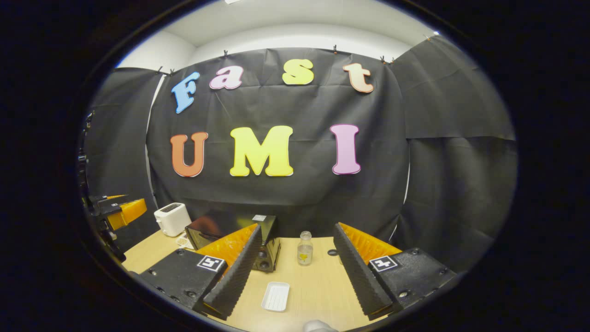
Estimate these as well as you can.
Input: depth of the surface at [246, 177]
Answer in cm. No need to be exact. Answer in JSON.
Output: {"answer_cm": 78}
Input: Now find how far the surface at [257, 115] is from the oven at [216, 230]. Answer in cm. No need to be exact. Answer in JSON.
Output: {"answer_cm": 69}
Input: Is it the case that the oven at [216, 230] lies farther from the camera than the surface at [295, 228]? Answer in JSON.
Output: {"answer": false}
Input: Where along the depth axis is the surface at [174, 118], counting from the camera? Answer in cm. No need to be exact. Answer in JSON.
Output: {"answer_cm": 71}
Input: What's the depth of the surface at [257, 115] in this frame? Answer in cm. No need to be exact. Answer in JSON.
Output: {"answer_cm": 76}
